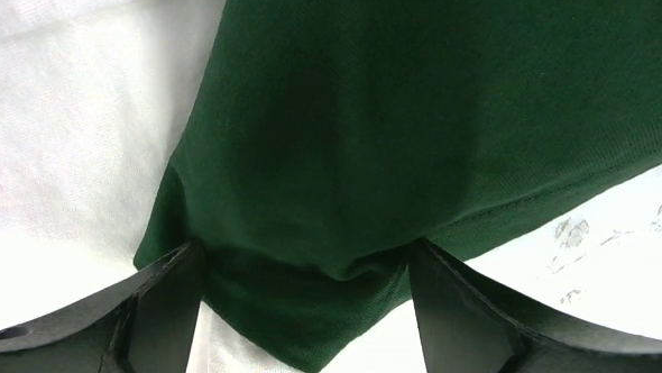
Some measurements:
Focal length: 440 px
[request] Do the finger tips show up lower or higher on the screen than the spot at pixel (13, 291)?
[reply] higher
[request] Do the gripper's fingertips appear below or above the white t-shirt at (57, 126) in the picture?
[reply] below
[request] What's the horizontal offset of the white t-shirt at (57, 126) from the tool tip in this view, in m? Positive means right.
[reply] -0.075
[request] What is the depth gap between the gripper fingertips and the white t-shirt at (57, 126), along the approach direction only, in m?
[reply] 0.020
